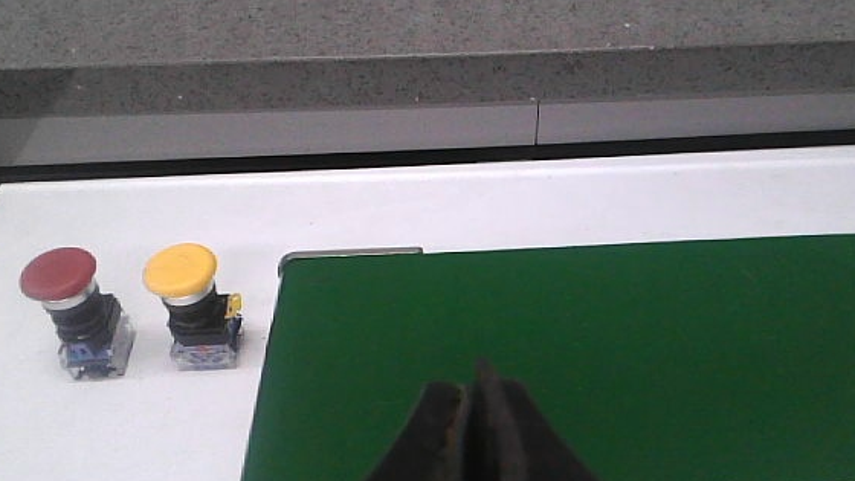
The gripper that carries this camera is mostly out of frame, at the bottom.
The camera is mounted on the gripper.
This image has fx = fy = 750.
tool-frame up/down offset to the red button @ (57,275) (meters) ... down: 0.076
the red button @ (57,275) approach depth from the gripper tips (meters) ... 0.277
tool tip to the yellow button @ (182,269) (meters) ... 0.326
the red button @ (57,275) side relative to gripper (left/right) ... left
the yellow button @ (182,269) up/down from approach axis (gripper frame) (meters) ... down: 0.074
